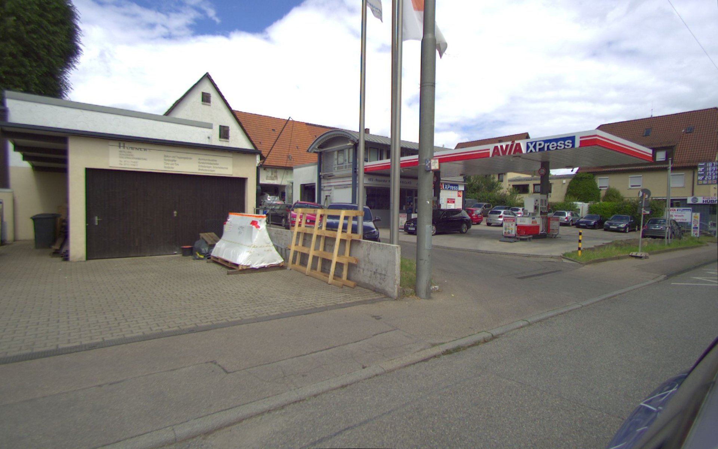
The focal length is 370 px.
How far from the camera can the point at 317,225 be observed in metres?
8.67

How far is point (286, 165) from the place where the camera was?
130 feet

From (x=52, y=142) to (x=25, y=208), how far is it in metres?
6.18

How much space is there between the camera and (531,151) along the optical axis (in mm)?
16613

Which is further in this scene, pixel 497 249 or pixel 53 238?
pixel 497 249

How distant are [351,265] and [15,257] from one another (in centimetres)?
943

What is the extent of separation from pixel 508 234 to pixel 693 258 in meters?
6.76

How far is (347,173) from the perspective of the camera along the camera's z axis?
27380mm

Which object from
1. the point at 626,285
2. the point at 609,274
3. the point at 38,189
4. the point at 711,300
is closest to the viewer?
the point at 711,300

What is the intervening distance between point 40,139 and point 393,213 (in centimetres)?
946

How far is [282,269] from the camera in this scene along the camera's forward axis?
30.4ft

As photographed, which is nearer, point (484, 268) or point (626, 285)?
point (626, 285)

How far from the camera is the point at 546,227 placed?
1919cm

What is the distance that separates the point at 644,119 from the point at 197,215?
5530 centimetres

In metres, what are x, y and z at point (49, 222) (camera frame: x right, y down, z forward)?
(-9.70, 0.08, 11.84)

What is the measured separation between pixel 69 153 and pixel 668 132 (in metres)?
55.9

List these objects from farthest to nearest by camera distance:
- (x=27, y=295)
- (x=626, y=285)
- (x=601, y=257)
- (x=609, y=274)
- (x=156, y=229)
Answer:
1. (x=601, y=257)
2. (x=156, y=229)
3. (x=609, y=274)
4. (x=626, y=285)
5. (x=27, y=295)

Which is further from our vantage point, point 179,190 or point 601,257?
point 601,257

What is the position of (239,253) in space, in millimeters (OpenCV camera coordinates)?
(-2777, 777, 8951)

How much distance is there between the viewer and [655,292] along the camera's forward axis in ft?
26.8

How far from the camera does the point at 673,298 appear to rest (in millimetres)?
7498

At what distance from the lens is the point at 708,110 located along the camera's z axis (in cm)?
4193

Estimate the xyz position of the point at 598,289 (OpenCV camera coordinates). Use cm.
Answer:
(540, 147, 821)
